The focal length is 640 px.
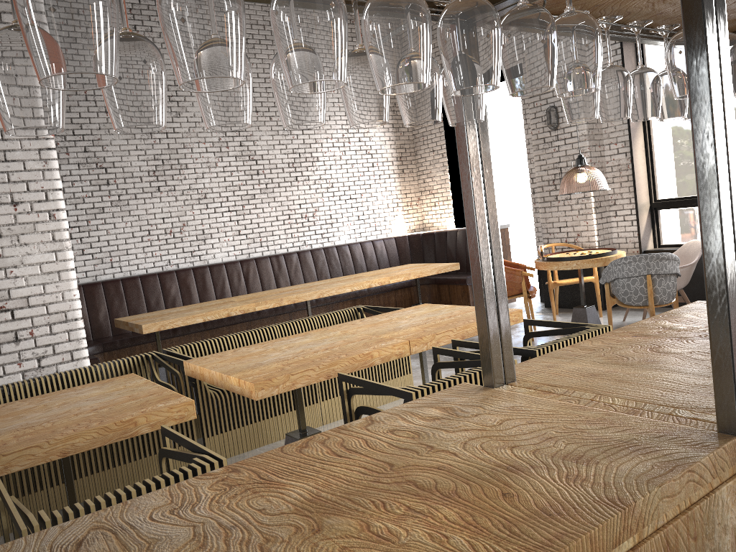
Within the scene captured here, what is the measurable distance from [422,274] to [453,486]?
22.8 feet

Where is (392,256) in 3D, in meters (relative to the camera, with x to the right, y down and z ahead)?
(0.38, -0.09, 9.85)

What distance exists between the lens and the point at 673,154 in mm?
7578

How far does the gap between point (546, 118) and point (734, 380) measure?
740 centimetres

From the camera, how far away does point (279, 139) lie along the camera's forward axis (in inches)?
367

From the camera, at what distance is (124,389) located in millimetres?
3354

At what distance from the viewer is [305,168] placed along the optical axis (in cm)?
958

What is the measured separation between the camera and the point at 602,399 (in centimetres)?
141

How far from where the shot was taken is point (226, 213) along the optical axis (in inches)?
347

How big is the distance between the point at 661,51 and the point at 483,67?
7649mm

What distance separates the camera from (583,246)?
8.00m

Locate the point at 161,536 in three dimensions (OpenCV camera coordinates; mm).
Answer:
(-328, 434, 1011)

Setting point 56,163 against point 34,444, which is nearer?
point 34,444

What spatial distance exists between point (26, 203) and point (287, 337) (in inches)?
76.2

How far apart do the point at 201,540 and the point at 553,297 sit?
6838 millimetres

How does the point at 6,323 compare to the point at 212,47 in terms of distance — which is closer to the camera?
the point at 212,47

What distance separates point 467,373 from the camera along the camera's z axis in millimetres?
2973

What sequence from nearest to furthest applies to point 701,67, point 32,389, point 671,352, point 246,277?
point 701,67
point 671,352
point 32,389
point 246,277

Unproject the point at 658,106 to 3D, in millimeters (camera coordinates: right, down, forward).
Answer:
(809, -435, 1773)

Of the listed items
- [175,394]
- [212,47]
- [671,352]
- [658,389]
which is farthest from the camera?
[175,394]

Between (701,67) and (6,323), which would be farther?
(6,323)

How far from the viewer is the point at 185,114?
335 inches

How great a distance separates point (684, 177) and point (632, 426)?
7184mm
